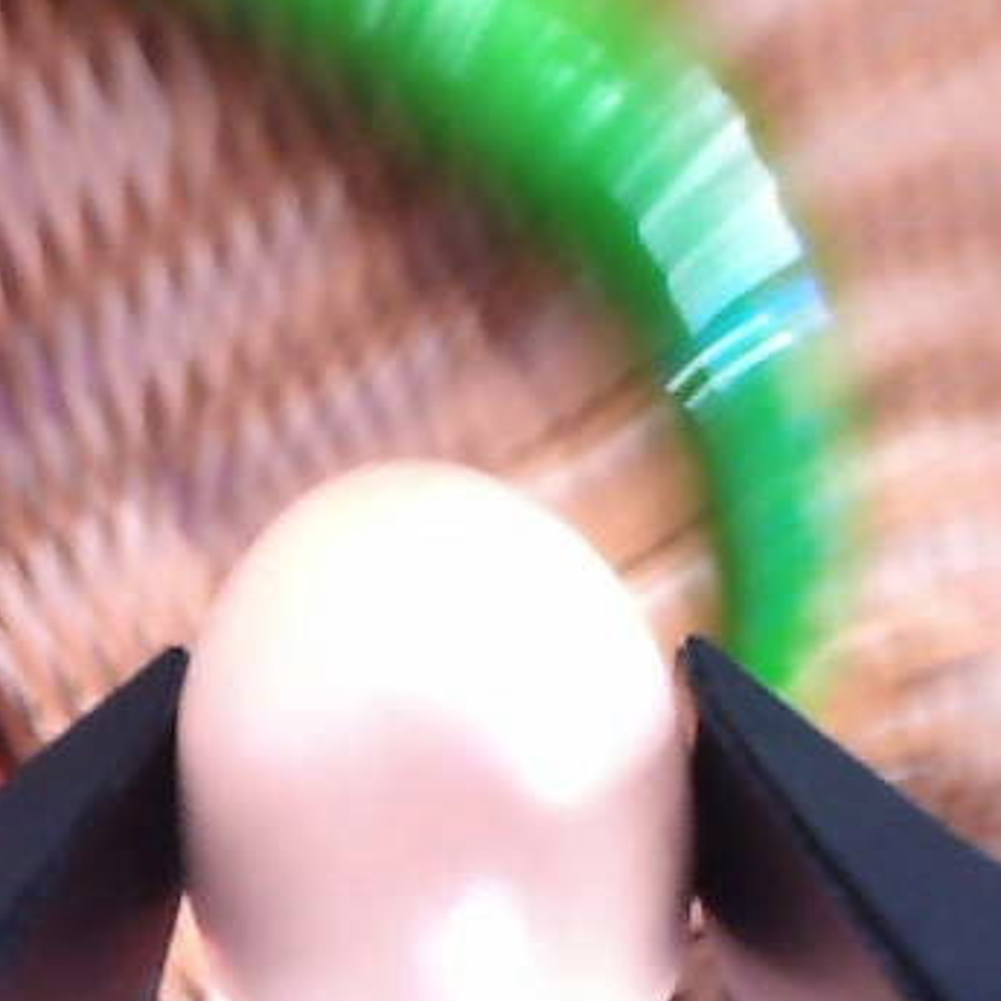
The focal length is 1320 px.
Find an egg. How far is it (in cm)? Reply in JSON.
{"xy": [435, 790], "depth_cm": 8.8}
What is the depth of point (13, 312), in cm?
15.1
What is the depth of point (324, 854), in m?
0.088
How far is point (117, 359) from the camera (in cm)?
15.4
